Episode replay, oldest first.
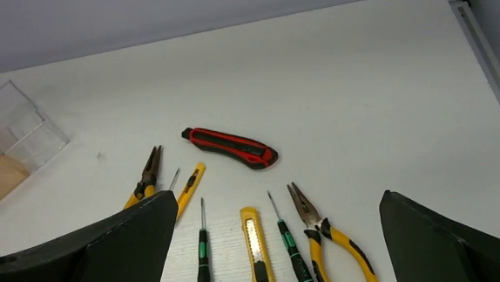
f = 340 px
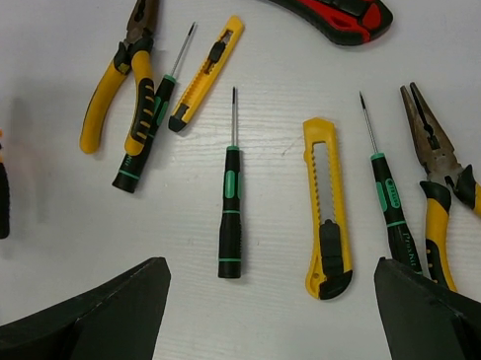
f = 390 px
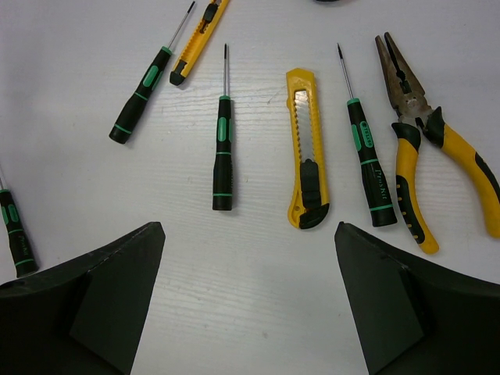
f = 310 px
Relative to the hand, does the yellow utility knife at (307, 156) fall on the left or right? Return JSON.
{"value": "right"}

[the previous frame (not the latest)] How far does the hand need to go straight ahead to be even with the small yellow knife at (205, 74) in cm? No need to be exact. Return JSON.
{"value_cm": 20}

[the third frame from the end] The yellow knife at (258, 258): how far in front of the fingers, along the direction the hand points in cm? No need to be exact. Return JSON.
{"value_cm": 9}

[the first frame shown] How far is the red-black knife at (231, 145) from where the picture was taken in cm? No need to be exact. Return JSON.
{"value_cm": 50}

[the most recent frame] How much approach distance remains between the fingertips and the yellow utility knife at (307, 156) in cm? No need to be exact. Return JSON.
{"value_cm": 10}

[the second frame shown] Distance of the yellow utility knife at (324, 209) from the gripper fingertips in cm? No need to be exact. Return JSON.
{"value_cm": 13}

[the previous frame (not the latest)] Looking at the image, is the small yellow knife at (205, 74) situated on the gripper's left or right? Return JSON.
{"value": "left"}

